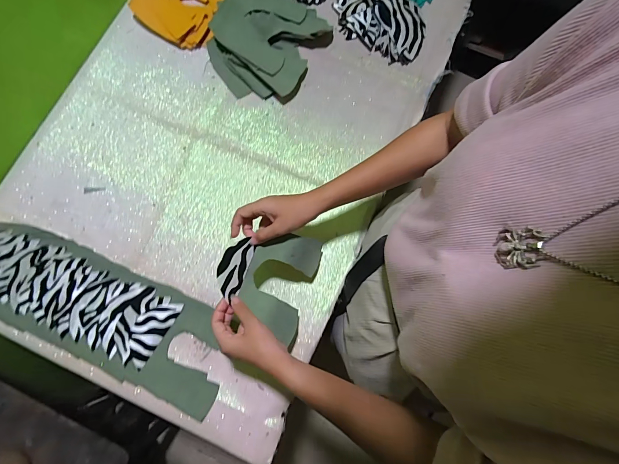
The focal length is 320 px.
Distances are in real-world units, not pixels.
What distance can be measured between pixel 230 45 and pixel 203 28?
5.9cm

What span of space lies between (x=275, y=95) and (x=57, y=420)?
0.635m

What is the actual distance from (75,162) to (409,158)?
56.2cm

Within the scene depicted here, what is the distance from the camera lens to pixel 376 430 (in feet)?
1.118

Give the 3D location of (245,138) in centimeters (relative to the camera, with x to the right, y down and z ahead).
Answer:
(-11.5, -16.9, 58.3)

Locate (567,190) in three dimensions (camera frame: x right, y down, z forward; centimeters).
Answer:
(15.7, -2.6, 19.7)

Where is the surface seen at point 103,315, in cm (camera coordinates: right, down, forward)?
(-32.2, 13.0, 50.4)

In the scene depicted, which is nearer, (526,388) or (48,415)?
(526,388)

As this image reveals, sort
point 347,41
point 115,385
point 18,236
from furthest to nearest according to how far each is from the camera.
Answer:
point 347,41 → point 18,236 → point 115,385

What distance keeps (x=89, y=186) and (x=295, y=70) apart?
16.45 inches

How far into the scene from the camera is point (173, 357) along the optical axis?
50.0 centimetres

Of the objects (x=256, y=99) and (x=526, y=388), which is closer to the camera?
(x=526, y=388)

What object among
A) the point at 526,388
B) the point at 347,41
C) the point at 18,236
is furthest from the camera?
the point at 347,41

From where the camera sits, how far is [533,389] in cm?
17.4

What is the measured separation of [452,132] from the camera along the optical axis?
1.237 feet

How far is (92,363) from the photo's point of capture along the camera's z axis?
48.4 centimetres

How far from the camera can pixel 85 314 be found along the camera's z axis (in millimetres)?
501

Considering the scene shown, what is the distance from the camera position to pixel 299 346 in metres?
0.505

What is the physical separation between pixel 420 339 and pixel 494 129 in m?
0.175

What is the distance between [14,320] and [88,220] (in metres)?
0.181

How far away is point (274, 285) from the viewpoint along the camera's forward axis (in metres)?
0.529

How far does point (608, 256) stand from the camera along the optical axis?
17.5 cm
